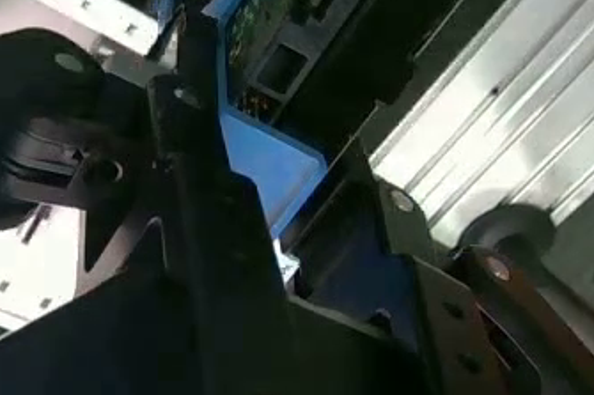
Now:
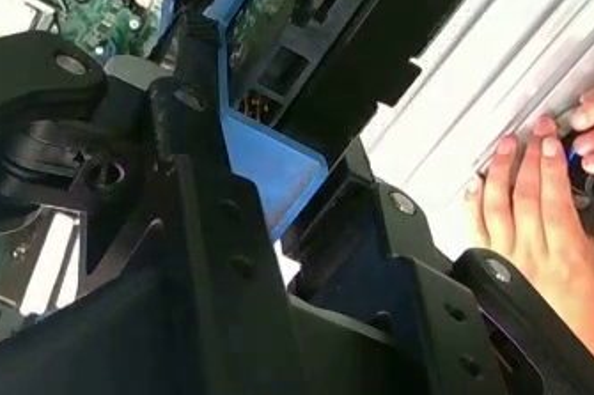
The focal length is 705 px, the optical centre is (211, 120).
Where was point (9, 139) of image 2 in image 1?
on the gripper
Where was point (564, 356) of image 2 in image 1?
on the gripper
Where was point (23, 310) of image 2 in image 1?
hidden
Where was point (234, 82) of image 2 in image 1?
moved
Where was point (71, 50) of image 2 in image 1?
on the gripper
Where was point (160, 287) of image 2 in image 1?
on the gripper
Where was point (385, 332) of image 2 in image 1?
on the gripper
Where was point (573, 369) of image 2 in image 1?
on the gripper
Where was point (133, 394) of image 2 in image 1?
on the gripper
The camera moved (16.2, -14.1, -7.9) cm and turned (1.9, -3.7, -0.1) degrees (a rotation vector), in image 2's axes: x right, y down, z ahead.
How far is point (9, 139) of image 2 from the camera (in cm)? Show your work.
Match in image 1: it moves with the camera, so can't triangulate
Depth by eye ≈ 10.6 cm
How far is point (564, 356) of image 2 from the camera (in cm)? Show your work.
Match in image 1: it moves with the camera, so can't triangulate
Depth by eye ≈ 10.5 cm
